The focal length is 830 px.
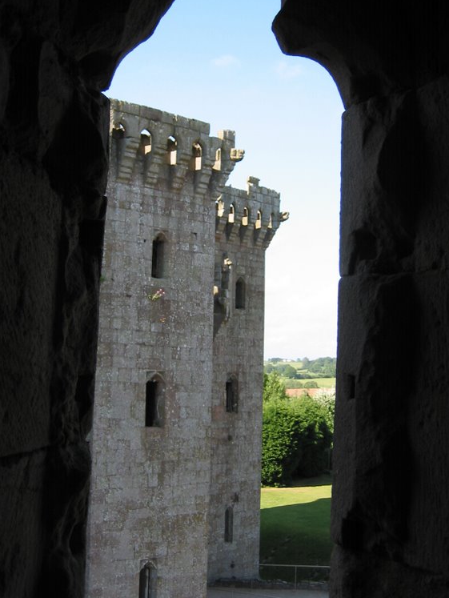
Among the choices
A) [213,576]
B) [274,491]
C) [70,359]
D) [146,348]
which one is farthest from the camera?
[274,491]

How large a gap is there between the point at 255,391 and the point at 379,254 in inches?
783

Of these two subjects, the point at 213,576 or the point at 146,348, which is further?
the point at 213,576

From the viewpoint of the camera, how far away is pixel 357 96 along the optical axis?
8.47 feet

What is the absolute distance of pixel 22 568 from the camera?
1.95m

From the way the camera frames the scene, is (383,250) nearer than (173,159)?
Yes

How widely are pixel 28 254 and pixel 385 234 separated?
105 centimetres

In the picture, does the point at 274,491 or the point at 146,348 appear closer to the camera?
the point at 146,348

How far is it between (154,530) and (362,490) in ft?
42.5

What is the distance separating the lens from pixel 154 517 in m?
14.7

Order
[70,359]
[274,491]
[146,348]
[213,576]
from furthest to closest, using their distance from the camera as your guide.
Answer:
[274,491] → [213,576] → [146,348] → [70,359]

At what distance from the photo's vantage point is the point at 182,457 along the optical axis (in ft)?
50.4

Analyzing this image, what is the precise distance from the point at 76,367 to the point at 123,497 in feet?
41.0

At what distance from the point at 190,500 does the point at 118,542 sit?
5.97ft

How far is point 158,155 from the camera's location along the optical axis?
15213 mm

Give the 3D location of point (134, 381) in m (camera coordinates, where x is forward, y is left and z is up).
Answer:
(14.75, 1.60, -1.47)

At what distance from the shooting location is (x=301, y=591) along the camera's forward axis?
1906cm

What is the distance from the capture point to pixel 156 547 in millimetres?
14737

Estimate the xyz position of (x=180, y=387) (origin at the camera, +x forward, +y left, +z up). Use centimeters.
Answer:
(1550, 82, -164)

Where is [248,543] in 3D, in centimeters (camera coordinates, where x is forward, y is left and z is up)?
(2102, -60, -617)

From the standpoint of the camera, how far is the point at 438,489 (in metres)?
2.20

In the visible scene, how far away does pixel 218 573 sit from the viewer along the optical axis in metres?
20.4

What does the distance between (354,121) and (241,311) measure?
1954cm
